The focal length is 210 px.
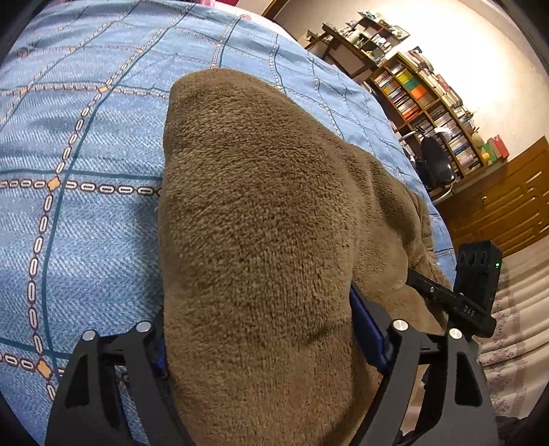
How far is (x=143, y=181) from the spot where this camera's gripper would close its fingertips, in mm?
122

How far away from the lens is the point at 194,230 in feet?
0.227

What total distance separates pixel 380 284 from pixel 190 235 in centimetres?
11.6

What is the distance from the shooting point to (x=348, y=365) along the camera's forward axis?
0.250 feet

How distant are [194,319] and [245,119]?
0.080 metres

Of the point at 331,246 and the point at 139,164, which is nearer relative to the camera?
the point at 331,246

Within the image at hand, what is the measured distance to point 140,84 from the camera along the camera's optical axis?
0.175 metres

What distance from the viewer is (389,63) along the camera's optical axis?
1664mm

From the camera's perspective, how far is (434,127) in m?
1.461

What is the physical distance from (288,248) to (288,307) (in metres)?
0.021

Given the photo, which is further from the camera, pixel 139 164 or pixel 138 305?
pixel 139 164

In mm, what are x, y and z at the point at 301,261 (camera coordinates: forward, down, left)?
(74, 12, -11)

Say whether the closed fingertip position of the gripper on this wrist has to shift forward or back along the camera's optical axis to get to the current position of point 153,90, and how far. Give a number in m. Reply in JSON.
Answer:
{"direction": "forward", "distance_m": 0.053}

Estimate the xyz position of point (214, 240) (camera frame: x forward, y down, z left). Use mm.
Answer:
(68, 4, 19)

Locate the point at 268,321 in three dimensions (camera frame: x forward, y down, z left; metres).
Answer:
(0.066, 0.032, 0.001)

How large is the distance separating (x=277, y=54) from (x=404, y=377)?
0.613 meters

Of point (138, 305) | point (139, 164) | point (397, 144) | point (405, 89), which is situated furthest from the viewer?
point (405, 89)

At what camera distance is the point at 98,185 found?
11.7cm

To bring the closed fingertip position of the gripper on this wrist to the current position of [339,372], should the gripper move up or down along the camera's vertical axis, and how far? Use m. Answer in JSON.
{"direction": "down", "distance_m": 0.030}

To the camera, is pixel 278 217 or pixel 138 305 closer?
pixel 278 217

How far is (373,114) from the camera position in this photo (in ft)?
2.035

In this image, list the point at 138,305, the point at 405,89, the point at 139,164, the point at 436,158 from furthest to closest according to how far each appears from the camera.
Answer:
the point at 405,89
the point at 436,158
the point at 139,164
the point at 138,305

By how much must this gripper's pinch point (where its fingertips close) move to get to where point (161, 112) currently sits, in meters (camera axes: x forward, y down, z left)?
(0.048, -0.156, 0.116)

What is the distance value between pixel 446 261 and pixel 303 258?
61.6cm

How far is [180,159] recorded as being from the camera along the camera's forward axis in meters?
0.076

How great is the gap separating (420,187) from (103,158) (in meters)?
0.803

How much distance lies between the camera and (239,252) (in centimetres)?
6.8
